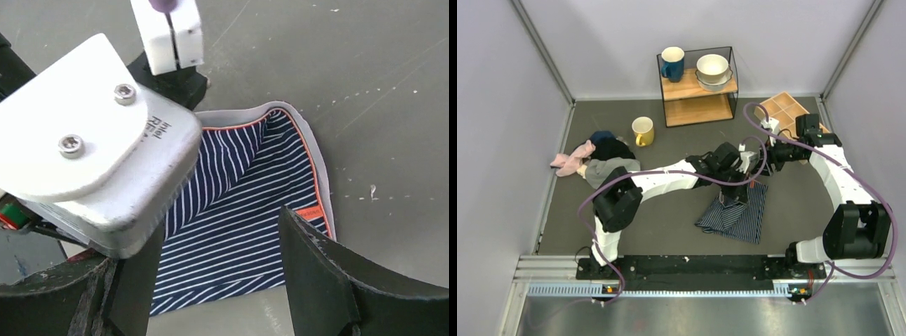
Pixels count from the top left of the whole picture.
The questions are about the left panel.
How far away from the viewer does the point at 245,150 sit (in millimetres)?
295

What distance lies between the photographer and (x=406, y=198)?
0.261 metres

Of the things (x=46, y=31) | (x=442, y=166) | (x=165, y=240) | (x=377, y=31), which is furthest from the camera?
(x=46, y=31)

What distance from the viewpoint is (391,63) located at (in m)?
0.270

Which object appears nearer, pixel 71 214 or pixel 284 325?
pixel 71 214

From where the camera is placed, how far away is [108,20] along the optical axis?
0.368 meters

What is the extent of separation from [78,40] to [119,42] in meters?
0.059

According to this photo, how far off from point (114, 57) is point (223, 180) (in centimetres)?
21.1

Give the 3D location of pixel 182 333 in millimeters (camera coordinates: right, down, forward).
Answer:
(-41, 163, 321)

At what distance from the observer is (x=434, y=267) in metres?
0.252

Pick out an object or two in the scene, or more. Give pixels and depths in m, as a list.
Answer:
- underwear (237, 195): 0.305 m

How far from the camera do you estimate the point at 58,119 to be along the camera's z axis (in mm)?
78

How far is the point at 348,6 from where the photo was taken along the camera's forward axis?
0.283 m

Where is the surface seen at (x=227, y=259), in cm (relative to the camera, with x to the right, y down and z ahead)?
(0.3, 8.6, 30.7)

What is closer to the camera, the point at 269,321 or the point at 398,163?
the point at 398,163

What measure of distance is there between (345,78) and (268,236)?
15.3cm

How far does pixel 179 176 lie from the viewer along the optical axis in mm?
88

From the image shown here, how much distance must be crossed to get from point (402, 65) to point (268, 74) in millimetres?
113
